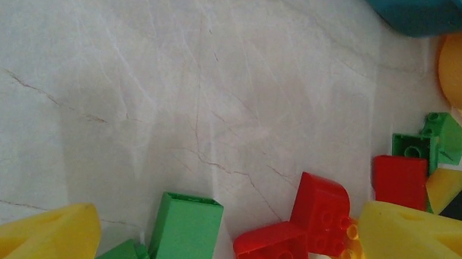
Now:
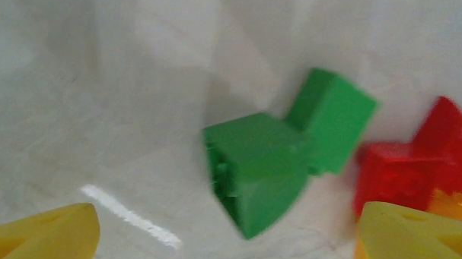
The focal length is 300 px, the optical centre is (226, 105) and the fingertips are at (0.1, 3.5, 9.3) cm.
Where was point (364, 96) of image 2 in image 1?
[205, 206]
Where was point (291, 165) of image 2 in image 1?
out of view
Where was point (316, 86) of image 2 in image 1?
[163, 210]
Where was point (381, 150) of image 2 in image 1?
[239, 243]
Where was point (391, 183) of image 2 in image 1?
out of view
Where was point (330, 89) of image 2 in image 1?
[169, 211]
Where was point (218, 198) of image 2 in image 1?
out of view
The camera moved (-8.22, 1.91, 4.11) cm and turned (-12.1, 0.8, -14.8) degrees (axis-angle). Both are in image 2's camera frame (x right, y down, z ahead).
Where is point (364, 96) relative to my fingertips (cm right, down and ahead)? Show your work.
Same point in image 1: (205, 206)
Lens distortion: small
Without the rotation = (205, 206) rotated by (12.1, -0.8, 14.8) degrees = (186, 131)
Parallax in x = 186 - 364 = -178 px
Pixels from centre = 186 - 226 = -40 px
Depth = (focal length * move right - pixels from centre * move ahead) / parallax = (300 * (-8.22) - (-40) * 4.11) / (-178) = (-2466 - (-164.4)) / (-178) = -2301.6 / (-178) = 12.9 cm
Right of the camera = (x - centre x) * depth / focal length = (364 - 226) * 12.9 / 300 = 5.9 cm
Down from the camera = (y - centre y) * depth / focal length = (96 - 105) * 12.9 / 300 = -0.4 cm
From the fingertips = (right, down, depth) - fingertips = (5.9, -0.4, 12.9) - (0.1, 3.5, 9.3) = (5.8, -3.9, 3.6) cm
Would the fingertips close on that exact spot? no
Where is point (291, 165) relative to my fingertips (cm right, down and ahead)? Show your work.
Same point in image 1: out of view, so can't triangulate
Estimated depth: about 10.1 cm
Right of the camera = (x - centre x) * depth / focal length = (291 - 226) * 10.1 / 300 = 2.2 cm
Down from the camera = (y - centre y) * depth / focal length = (165 - 105) * 10.1 / 300 = 2.0 cm
From the fingertips = (right, down, depth) - fingertips = (2.2, 2.0, 10.1) - (0.1, 3.5, 9.3) = (2.1, -1.5, 0.8) cm
Would the fingertips close on that exact spot? maybe
